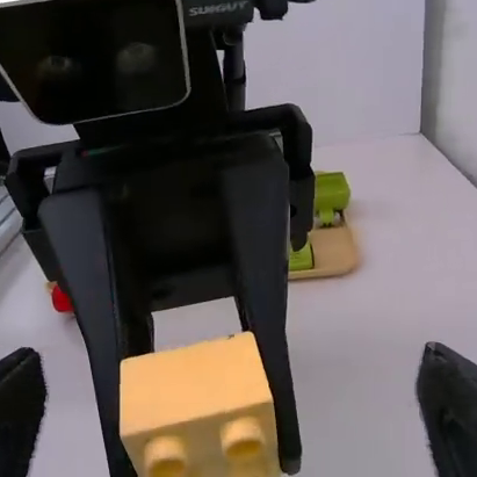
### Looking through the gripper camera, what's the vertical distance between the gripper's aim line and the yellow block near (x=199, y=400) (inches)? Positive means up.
-0.2

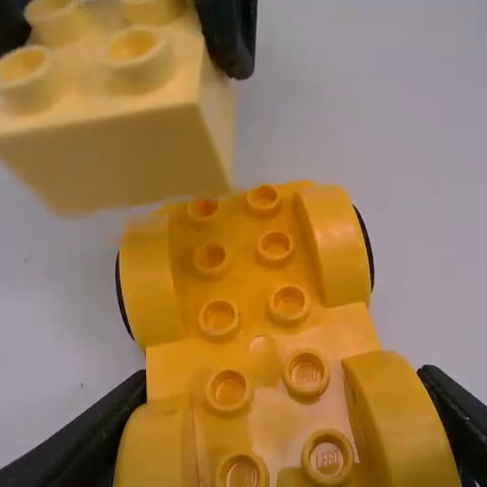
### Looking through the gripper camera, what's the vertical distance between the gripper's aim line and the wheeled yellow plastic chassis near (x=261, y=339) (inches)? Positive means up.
0.7

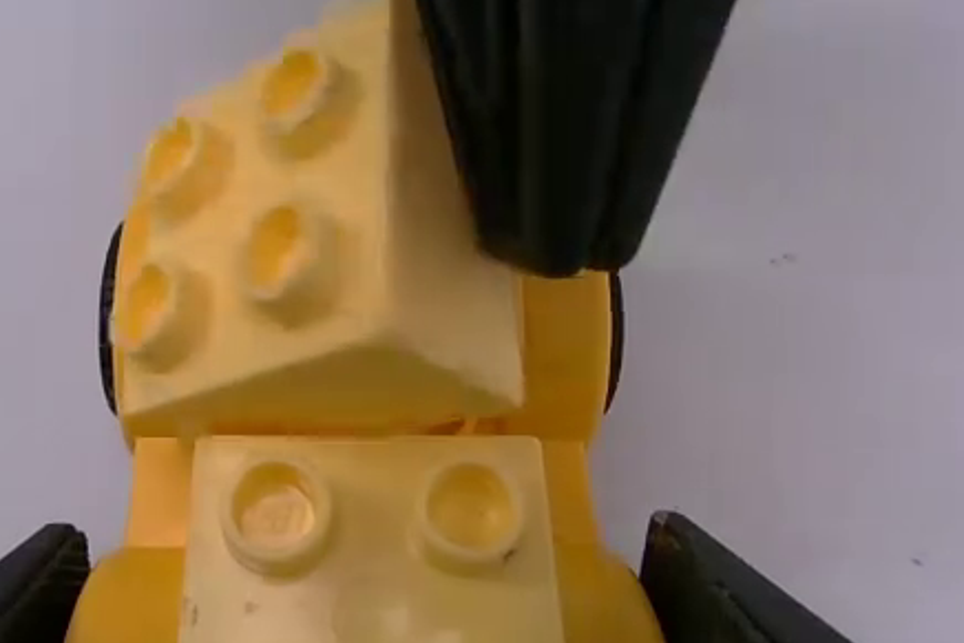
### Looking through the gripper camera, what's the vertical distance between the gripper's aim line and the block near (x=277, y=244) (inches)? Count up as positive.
1.7

